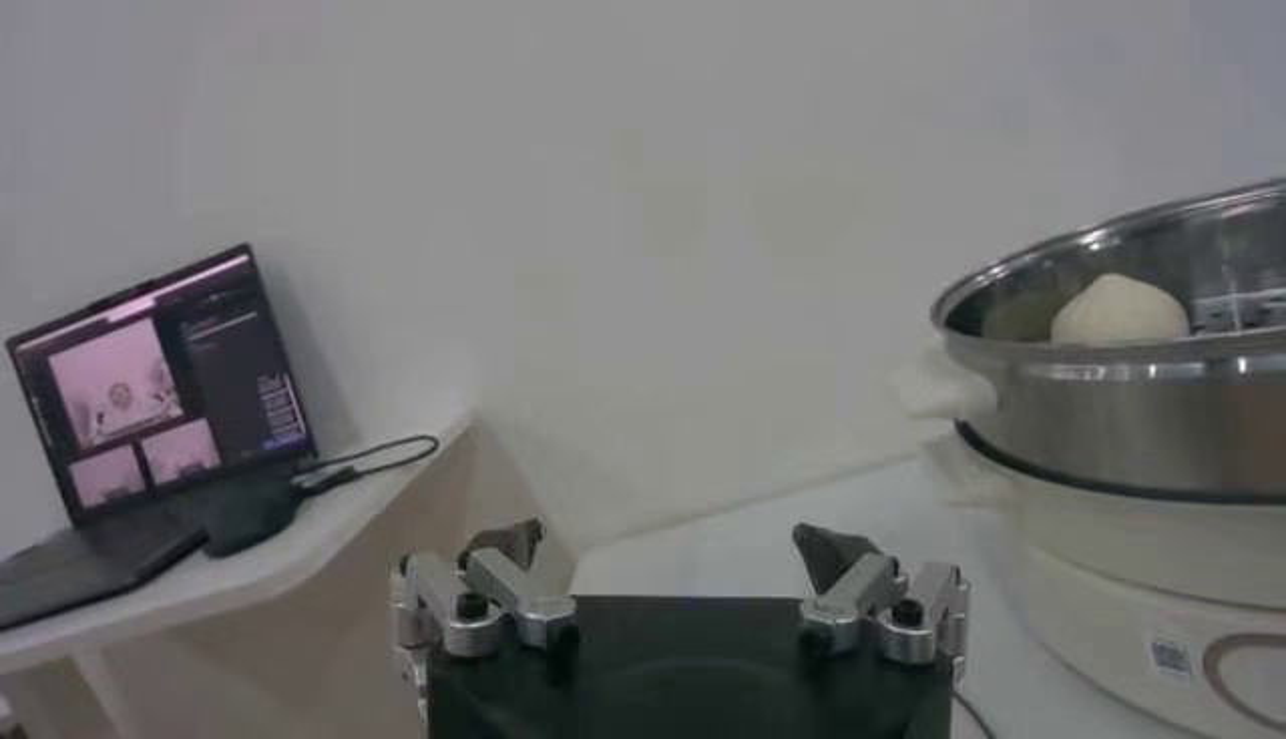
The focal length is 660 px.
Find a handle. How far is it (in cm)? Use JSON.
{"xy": [945, 390], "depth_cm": 36.7}
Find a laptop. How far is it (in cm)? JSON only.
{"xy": [153, 372], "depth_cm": 74.9}
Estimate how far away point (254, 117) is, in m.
0.700
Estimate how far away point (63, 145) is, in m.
0.732
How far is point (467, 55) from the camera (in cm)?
66.1
